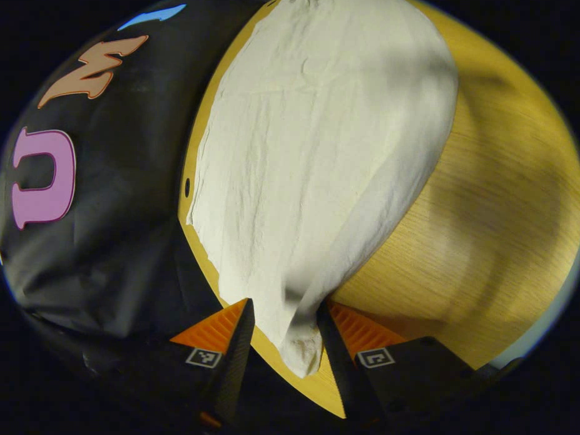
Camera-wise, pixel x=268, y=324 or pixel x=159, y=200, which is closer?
pixel x=268, y=324
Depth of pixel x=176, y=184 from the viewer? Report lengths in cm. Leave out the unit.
51.3
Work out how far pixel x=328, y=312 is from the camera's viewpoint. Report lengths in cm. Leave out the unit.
11.1
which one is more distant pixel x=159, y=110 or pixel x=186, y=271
pixel x=186, y=271
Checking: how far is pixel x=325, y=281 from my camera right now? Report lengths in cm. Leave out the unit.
12.0
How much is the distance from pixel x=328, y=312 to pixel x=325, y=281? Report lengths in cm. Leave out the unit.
2.3
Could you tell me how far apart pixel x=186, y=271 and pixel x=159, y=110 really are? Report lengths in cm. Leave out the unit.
56.2
